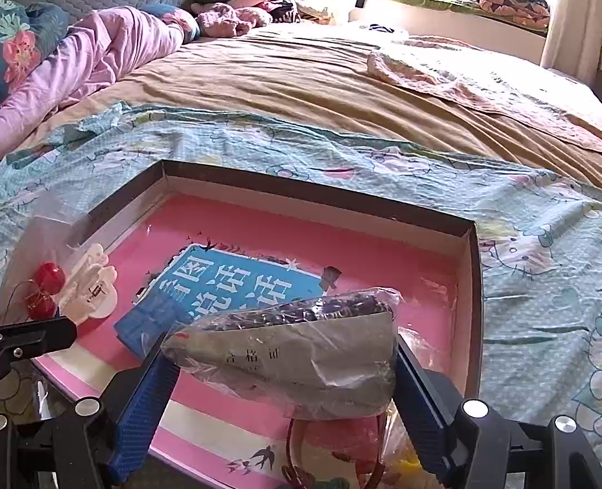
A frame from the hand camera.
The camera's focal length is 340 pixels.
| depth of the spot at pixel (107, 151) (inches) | 17 |
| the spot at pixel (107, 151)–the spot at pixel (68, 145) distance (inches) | 5 |
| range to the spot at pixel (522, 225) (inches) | 11 |
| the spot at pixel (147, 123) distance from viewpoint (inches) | 20 |
